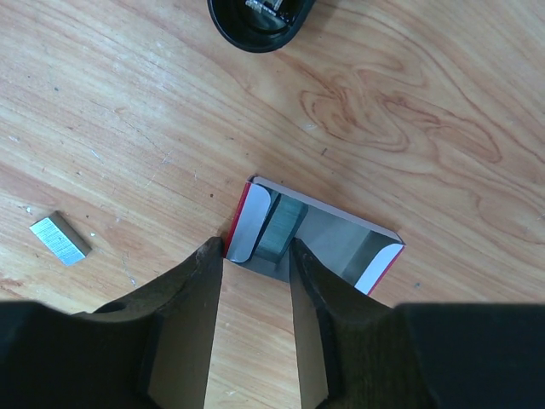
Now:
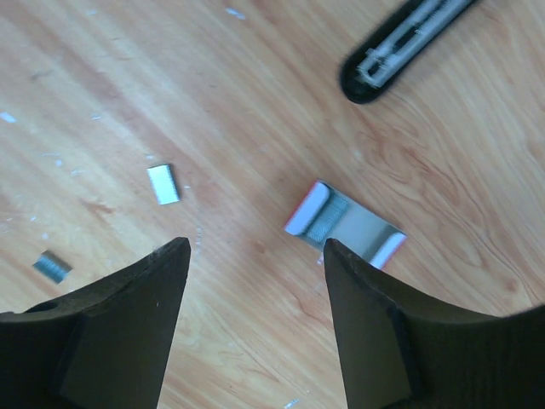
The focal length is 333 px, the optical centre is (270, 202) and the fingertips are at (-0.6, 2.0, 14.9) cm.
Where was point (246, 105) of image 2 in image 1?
[117, 103]
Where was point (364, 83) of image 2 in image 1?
[259, 9]
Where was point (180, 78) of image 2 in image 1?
[12, 92]
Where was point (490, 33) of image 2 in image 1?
out of view
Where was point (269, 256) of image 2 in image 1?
[234, 293]
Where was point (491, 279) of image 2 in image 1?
out of view
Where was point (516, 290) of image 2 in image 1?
out of view
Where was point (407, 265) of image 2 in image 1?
[437, 265]
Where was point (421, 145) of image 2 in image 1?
[415, 83]
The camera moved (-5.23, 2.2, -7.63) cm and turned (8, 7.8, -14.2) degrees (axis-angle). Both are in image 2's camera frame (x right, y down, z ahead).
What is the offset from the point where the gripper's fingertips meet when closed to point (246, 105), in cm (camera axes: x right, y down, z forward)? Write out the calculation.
Match in image 1: (117, 103)
Lens distortion: small
Without the rotation = (117, 103) rotated by (-8, -7.8, 14.2) degrees = (91, 106)
Shift in x = 91 - 246 = -155 px
Pixels from centre = 91 - 270 = -179 px
Depth = (focal length * move right - pixels from centre * move ahead) / shift = (333 * (-5.23) - (-179) * (-7.63)) / (-155) = (-1741.59 - 1365.77) / (-155) = -3107.36 / (-155) = 20.0 cm
Right of the camera = (x - centre x) * depth / focal length = (246 - 270) * 20.0 / 333 = -1.4 cm
Down from the camera = (y - centre y) * depth / focal length = (105 - 202) * 20.0 / 333 = -5.8 cm
Offset = (right, down, depth) - fingertips = (-1.4, -5.8, 20.0) - (-0.6, 2.0, 14.9) = (-0.8, -7.8, 5.1) cm
Would closing now pinch that exact spot? no
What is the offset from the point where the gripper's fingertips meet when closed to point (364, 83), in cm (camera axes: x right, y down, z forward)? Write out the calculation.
Match in image 1: (259, 9)
Lens distortion: small
Without the rotation = (259, 9) rotated by (-8, -7.8, 14.2) degrees = (255, 63)
Shift in x = 255 - 364 = -109 px
Pixels from centre = 255 - 270 = -15 px
Depth = (focal length * move right - pixels from centre * move ahead) / shift = (333 * (-5.23) - (-15) * (-7.63)) / (-109) = (-1741.59 - 114.45) / (-109) = -1856.04 / (-109) = 17.0 cm
Right of the camera = (x - centre x) * depth / focal length = (364 - 270) * 17.0 / 333 = 4.8 cm
Down from the camera = (y - centre y) * depth / focal length = (83 - 202) * 17.0 / 333 = -6.1 cm
Offset = (right, down, depth) - fingertips = (4.8, -6.1, 17.0) - (-0.6, 2.0, 14.9) = (5.4, -8.1, 2.1) cm
Would closing now pinch that exact spot? no
